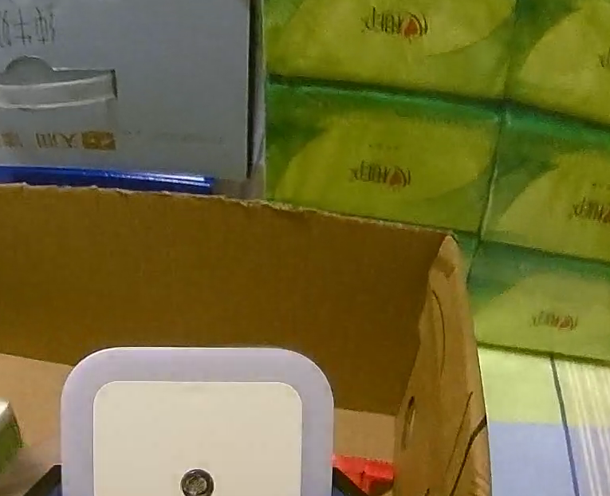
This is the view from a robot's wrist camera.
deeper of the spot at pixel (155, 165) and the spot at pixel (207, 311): the spot at pixel (155, 165)
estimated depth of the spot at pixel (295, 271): 277 millimetres
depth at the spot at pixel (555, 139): 304 millimetres
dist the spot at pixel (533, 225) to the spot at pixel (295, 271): 151 millimetres
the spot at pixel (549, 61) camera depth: 283 millimetres
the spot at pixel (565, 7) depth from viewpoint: 267 millimetres
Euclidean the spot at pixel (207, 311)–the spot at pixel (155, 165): 109 millimetres
